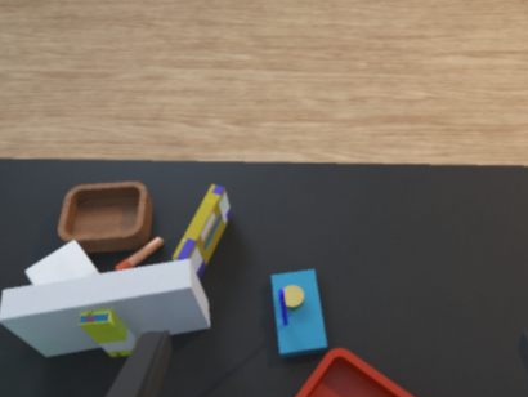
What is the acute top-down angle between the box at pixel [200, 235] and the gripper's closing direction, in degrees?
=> 71
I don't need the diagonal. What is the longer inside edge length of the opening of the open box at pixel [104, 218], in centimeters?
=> 6.2
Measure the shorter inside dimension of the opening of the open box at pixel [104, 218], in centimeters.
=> 4.8
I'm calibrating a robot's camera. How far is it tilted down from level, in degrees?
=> 55
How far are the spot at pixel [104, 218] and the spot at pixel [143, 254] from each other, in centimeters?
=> 6.0
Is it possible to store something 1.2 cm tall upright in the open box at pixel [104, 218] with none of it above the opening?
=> Yes
